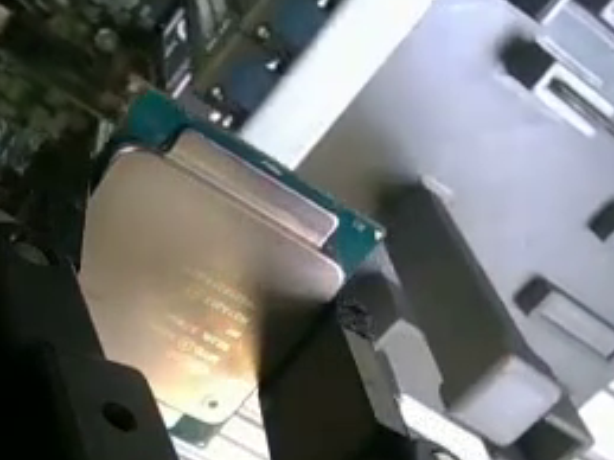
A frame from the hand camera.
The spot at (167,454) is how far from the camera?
8.3 cm.
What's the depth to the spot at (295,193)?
About 14.1 cm from the camera.
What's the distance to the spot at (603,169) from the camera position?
Looks like 43.6 cm.
